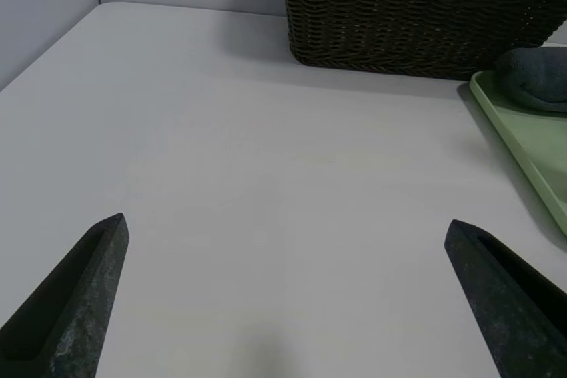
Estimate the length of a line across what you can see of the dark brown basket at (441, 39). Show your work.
True size ≈ 23.9 cm
Edges: (290, 40), (545, 40)
Size in pixels = 545 - 290 = 255 px
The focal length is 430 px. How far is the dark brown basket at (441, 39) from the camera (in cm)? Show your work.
Depth = focal length · true size / size in pixels = 430 · 23.9 / 255 = 40.3 cm
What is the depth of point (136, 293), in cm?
21.9
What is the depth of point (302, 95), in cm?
39.6
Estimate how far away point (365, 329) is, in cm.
21.3
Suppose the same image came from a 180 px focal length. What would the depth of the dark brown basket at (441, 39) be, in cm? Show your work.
Depth = focal length · true size / size in pixels = 180 · 23.9 / 255 = 16.9 cm
